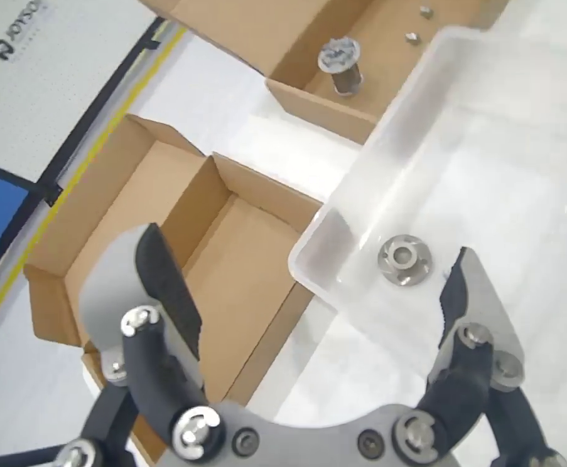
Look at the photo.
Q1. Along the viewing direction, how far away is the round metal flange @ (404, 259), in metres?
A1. 0.309 meters

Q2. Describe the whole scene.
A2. Two open cardboard boxes and a translucent white plastic bin sit on a white surface, with a gripper's two fingers reaching in from the bottom. The bin holds a round metal part with a central hole, while the box at the top holds a cylindrical metal part and two small metal pieces. The other box looks empty, and a yellow line and a dark strip run along the left side.

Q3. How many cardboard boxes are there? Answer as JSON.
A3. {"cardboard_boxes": 2}

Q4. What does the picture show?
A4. A two-fingered gripper is held over a translucent plastic bin and open cardboard boxes, with a few metal parts inside some of them.

